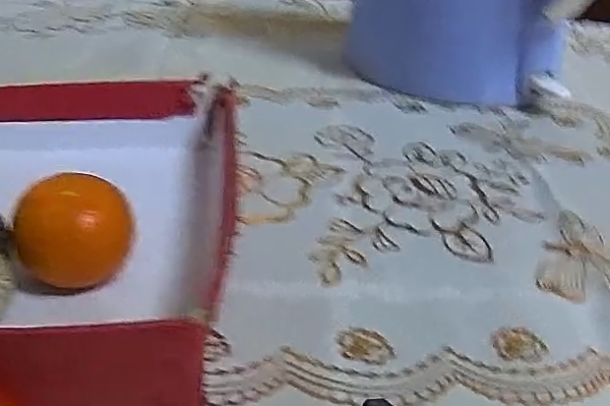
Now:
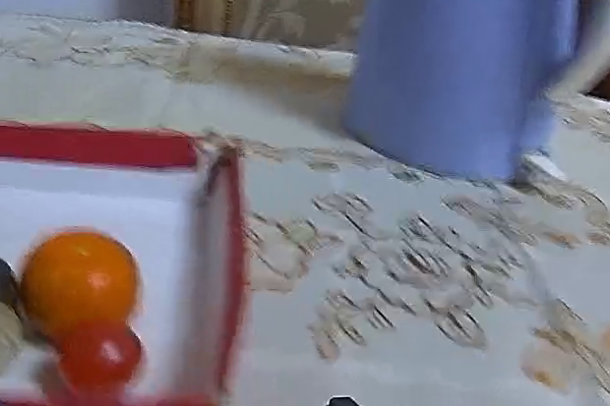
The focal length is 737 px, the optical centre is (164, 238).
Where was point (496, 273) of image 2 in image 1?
[504, 192]
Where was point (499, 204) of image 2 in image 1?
[506, 128]
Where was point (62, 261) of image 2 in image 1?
[51, 202]
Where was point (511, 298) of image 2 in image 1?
[520, 214]
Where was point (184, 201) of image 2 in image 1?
[180, 143]
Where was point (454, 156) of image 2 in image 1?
[458, 84]
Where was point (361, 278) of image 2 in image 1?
[364, 205]
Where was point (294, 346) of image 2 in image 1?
[296, 273]
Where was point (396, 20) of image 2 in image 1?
out of view
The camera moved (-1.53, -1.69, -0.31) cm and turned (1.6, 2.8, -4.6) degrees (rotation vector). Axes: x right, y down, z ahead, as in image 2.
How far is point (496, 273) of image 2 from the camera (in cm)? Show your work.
Same point in image 1: (504, 192)
Lens distortion: too large to triangulate
Estimated depth: about 31.7 cm
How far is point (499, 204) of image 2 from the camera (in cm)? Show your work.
Same point in image 1: (506, 128)
Lens distortion: too large to triangulate
Estimated depth: about 38.9 cm
